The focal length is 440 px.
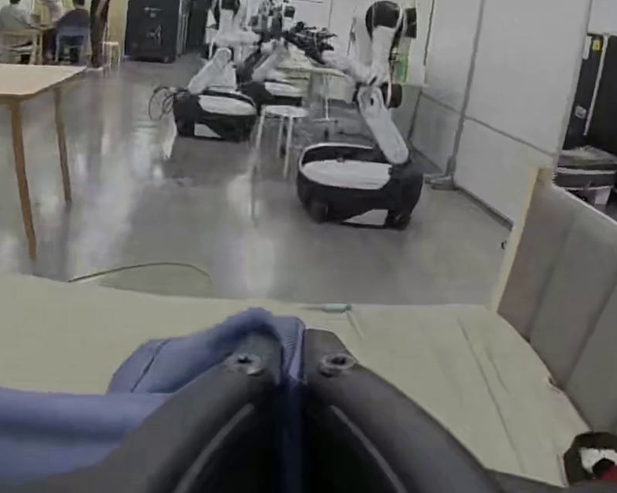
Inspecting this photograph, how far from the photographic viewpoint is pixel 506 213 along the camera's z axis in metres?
2.702

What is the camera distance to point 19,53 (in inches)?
199.62

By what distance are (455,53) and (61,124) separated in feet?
9.240

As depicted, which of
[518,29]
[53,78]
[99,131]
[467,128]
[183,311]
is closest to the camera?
[183,311]

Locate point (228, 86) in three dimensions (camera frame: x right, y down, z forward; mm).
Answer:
(-732, -1442, 3784)

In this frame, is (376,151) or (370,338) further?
(376,151)

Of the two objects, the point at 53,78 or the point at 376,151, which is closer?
the point at 53,78

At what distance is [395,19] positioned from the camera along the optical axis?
193.9 centimetres

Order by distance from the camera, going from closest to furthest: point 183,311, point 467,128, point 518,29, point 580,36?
point 183,311 < point 580,36 < point 518,29 < point 467,128

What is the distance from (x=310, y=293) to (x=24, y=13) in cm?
572.8

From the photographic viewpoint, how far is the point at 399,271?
2.128 meters

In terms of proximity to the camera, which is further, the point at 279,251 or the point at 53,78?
the point at 279,251

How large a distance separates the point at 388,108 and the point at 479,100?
948 mm

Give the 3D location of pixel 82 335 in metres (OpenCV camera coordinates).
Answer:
(-0.443, 0.196, 0.808)

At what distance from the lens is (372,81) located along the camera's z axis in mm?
2115

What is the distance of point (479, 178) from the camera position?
2945mm

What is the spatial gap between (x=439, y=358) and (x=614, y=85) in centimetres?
381.6

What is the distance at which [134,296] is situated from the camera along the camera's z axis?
3.150 feet

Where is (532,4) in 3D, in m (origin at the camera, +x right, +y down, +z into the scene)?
(1.408, -1.412, 2.191)

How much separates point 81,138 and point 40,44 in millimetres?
3178

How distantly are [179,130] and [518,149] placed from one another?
2.662 m

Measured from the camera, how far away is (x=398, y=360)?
0.893 meters

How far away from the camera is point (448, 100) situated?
10.550ft
